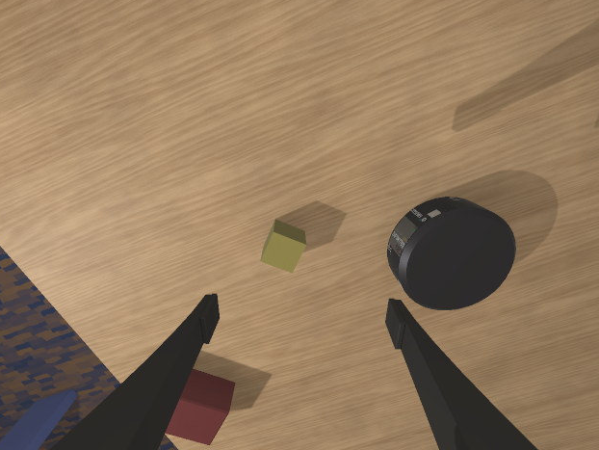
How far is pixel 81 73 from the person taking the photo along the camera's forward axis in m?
0.18

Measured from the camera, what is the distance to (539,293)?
0.26m

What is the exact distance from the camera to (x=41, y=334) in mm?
1098

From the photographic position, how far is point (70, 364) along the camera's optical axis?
1157mm

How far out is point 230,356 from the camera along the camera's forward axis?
0.28 meters

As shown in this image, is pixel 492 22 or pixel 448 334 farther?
pixel 448 334

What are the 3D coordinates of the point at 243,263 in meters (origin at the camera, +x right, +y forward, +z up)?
(-0.047, 0.239, -0.032)

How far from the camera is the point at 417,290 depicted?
21.2cm

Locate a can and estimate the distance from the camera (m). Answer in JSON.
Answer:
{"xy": [451, 252], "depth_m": 0.201}

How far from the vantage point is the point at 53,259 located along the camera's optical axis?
23.3 centimetres

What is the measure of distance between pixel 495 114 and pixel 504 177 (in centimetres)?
4.9

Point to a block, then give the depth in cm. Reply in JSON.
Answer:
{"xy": [283, 246], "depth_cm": 20.6}

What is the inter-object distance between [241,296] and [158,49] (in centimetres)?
19.1

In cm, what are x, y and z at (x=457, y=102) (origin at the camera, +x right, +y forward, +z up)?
(10.9, 19.8, 8.4)

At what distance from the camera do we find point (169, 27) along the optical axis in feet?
0.58

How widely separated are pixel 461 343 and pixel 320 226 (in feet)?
0.62

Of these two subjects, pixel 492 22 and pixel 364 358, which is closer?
pixel 492 22

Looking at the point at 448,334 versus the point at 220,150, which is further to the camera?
the point at 448,334

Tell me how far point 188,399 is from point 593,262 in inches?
14.74
